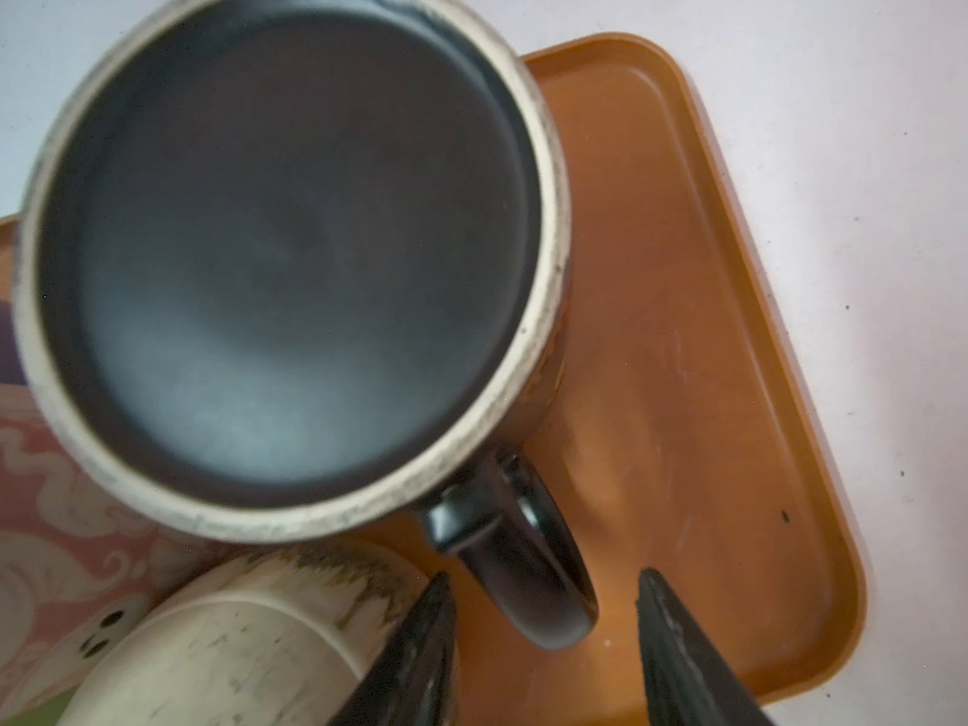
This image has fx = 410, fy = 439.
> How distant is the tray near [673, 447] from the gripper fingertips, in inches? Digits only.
3.9
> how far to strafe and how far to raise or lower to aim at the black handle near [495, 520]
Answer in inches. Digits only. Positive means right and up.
-0.3, 1.0
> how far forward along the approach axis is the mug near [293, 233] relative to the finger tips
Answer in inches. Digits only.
0.7
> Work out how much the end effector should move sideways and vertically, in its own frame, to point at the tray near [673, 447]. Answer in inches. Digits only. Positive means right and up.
2.3, -0.8
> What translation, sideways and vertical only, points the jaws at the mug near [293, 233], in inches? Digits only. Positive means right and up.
-1.7, 2.9
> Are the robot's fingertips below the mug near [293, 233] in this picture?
yes
